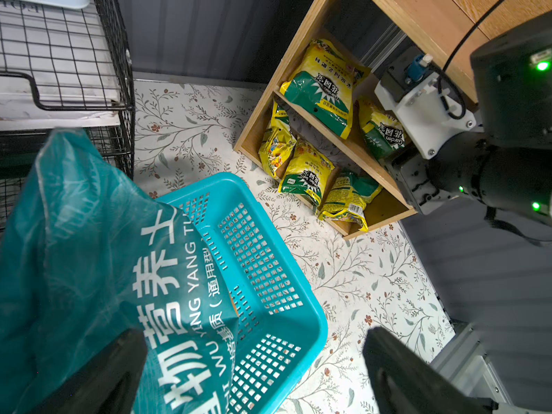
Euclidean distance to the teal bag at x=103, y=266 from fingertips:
4 inches.
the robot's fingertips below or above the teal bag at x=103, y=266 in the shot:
Below.
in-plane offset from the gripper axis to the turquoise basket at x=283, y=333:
Right: 2 inches and down: 9 inches.
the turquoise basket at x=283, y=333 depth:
14 inches.
